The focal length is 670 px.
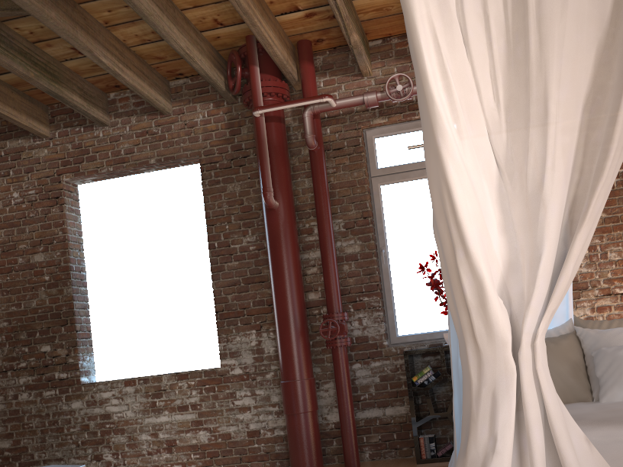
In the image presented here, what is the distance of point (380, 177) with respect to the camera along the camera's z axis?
555 centimetres

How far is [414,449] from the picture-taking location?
5.11m

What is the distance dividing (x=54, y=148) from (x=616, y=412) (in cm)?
524

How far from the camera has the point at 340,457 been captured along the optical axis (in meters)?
5.25

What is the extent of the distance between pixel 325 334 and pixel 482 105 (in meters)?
3.44

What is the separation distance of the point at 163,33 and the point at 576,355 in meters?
3.37

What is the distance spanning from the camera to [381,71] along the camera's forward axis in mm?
5594

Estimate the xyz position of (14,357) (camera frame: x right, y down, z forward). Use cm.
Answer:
(-261, 111, 613)

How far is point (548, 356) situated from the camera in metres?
3.49

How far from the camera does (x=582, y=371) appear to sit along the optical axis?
11.3 ft

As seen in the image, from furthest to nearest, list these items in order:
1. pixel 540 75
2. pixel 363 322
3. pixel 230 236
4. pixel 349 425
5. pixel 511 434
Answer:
pixel 230 236 → pixel 363 322 → pixel 349 425 → pixel 540 75 → pixel 511 434

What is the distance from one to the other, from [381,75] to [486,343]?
418cm

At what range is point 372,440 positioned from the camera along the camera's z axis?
5198 millimetres

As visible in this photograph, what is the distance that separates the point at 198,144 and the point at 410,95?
193 cm

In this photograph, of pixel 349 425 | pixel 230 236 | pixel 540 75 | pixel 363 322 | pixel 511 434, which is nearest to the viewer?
pixel 511 434

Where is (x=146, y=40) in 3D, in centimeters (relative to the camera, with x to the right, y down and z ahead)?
(-123, -144, 538)

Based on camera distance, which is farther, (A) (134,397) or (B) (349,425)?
(A) (134,397)

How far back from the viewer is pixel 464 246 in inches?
68.4

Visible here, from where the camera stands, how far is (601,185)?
1679 millimetres

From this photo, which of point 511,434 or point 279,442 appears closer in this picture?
point 511,434

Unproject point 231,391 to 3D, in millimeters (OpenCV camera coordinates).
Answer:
(-658, 1308, 5569)

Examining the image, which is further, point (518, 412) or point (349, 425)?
point (349, 425)

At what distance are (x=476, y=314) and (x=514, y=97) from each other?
0.60 m
